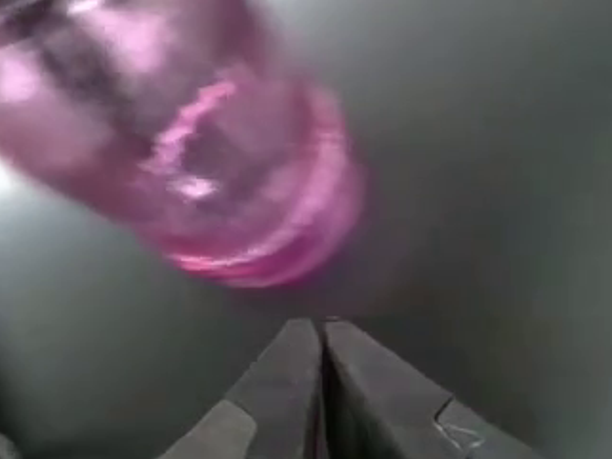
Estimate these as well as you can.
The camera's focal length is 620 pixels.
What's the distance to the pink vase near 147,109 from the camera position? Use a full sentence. The estimated depth of the pink vase near 147,109 from the camera is 10.9 centimeters.
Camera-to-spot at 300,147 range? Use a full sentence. In this image, the depth of the spot at 300,147 is roughly 14.3 centimeters.
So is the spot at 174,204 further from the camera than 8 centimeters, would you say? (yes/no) Yes.
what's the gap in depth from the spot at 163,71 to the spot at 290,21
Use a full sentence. The range offset of the spot at 290,21 beyond the spot at 163,71 is 10.0 centimeters.
